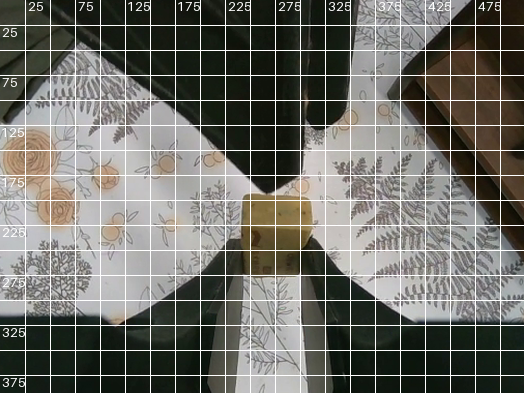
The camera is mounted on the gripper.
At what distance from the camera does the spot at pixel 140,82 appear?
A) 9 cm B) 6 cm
A

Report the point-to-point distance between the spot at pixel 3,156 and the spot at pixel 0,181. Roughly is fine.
2 cm

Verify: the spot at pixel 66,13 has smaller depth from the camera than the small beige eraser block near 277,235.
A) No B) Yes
B

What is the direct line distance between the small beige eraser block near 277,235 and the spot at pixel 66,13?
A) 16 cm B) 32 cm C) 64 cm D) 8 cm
D

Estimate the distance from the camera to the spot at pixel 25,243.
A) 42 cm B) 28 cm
B

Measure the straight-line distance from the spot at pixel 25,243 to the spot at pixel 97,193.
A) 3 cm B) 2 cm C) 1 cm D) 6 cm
D

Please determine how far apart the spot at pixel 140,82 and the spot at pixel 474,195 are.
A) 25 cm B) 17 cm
A

